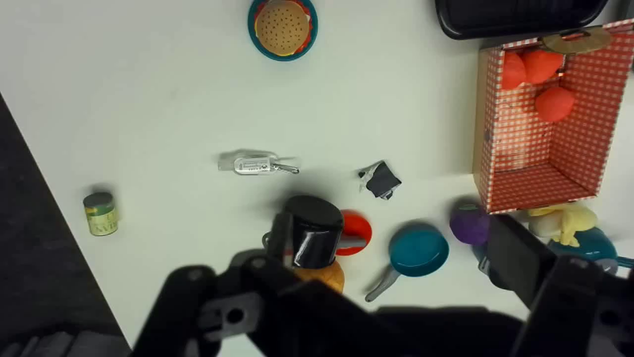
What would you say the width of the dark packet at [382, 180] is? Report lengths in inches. About 2in
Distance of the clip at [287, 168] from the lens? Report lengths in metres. About 0.63m
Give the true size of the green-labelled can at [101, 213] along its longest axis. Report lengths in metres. About 0.08m
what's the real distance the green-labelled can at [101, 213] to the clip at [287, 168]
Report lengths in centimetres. About 31cm
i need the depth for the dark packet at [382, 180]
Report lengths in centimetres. About 65cm
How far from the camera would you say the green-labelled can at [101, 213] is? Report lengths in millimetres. About 593mm
